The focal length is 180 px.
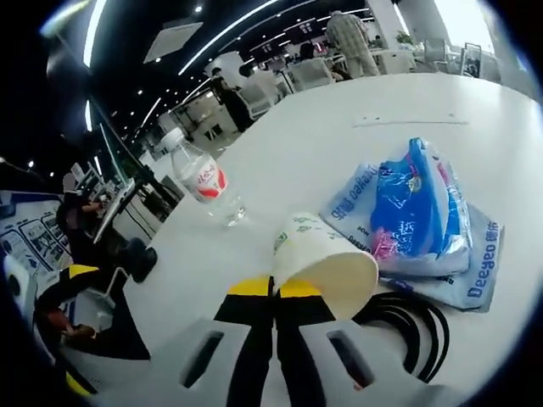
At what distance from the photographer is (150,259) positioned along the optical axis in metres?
0.314

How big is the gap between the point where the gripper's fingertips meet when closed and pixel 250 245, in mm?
122

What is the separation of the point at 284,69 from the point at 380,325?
3636 millimetres

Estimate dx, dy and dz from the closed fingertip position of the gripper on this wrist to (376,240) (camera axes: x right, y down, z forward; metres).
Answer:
(0.082, -0.018, 0.015)

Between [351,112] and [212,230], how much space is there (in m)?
0.444

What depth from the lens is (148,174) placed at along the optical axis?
621mm

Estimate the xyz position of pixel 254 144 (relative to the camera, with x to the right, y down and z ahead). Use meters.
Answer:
(-0.060, -0.170, 0.532)

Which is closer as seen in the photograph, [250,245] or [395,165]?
[395,165]

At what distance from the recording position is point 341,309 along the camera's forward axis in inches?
4.02

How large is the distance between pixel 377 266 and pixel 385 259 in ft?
0.126

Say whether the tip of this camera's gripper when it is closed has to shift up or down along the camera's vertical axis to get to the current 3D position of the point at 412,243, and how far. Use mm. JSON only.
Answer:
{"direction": "up", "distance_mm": 21}

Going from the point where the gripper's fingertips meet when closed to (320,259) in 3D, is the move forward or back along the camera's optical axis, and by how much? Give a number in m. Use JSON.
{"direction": "back", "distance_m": 0.039}

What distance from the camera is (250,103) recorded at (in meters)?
2.631

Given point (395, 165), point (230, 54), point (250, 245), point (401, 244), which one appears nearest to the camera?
point (401, 244)

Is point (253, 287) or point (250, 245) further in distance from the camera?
point (250, 245)

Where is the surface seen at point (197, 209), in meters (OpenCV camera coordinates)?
(-0.185, 0.022, 0.402)

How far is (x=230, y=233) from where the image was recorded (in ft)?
0.920

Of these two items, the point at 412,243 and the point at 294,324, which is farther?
the point at 412,243

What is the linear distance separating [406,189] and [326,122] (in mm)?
348

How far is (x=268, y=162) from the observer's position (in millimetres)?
398

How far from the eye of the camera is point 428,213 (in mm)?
102

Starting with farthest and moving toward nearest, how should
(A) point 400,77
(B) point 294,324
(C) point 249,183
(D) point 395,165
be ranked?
(A) point 400,77 → (C) point 249,183 → (D) point 395,165 → (B) point 294,324

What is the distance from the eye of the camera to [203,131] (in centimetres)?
481.3

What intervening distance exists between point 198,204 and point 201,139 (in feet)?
17.222

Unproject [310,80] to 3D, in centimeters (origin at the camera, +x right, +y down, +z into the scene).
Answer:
(51.8, -170.0, 209.7)

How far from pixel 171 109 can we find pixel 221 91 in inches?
121.78

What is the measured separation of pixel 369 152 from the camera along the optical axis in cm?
26.5
